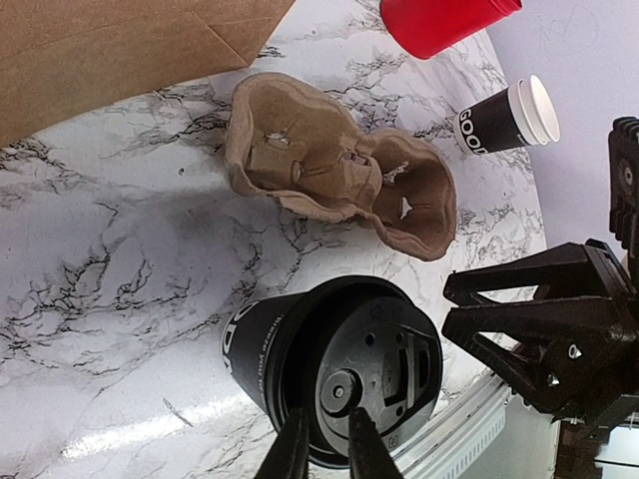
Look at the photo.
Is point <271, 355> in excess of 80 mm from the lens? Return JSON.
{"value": true}
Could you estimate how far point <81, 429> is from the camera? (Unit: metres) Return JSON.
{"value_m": 0.148}
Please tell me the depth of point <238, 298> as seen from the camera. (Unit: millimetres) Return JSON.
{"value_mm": 222}
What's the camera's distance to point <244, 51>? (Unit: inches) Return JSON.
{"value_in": 8.5}
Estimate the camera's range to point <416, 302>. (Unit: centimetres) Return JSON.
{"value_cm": 32.6}
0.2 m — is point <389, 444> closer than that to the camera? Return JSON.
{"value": true}
